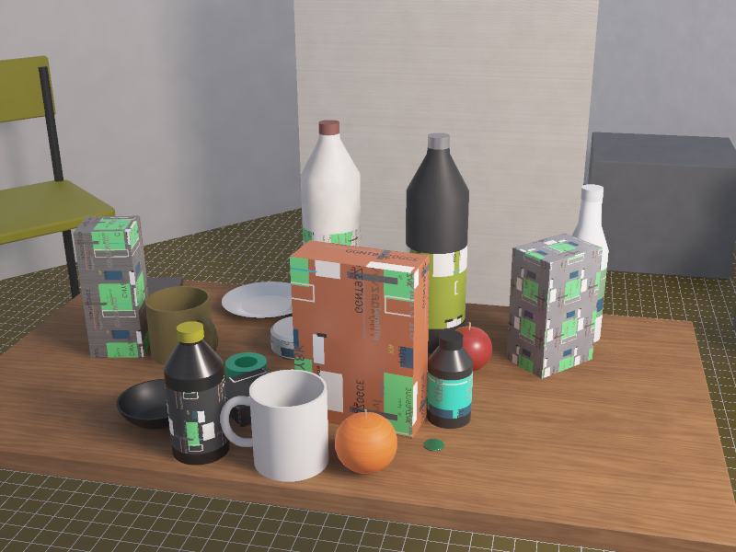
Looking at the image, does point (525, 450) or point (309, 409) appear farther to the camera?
point (525, 450)

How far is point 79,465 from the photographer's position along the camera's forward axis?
1.081 m

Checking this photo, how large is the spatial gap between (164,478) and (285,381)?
180 millimetres

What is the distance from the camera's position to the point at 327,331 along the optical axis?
1.098 m

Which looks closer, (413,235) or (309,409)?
(309,409)

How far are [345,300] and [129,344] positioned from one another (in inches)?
15.74

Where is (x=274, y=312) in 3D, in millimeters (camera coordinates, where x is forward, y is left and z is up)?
(1444, 148, -58)

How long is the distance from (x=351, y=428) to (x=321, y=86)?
1.613 metres

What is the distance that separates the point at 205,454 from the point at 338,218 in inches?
16.58

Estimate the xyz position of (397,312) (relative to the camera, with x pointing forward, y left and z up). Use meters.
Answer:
(1.052, -0.035, -0.042)

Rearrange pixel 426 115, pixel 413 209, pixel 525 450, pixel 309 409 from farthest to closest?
pixel 426 115 > pixel 413 209 > pixel 525 450 > pixel 309 409

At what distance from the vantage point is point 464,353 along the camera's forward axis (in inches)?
43.80

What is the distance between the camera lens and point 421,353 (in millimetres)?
1099

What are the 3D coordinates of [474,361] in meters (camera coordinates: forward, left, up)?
(1.238, -0.145, -0.116)

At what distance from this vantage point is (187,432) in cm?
104.8

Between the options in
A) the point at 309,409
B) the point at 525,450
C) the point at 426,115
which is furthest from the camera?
the point at 426,115

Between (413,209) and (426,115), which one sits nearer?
(413,209)

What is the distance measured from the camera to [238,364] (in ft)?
4.176

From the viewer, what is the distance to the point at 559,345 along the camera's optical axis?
1.244 metres

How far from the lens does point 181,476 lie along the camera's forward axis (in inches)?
41.44

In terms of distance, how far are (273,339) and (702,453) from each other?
0.591m

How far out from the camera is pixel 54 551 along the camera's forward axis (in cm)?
195.1

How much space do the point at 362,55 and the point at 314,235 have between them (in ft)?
3.938
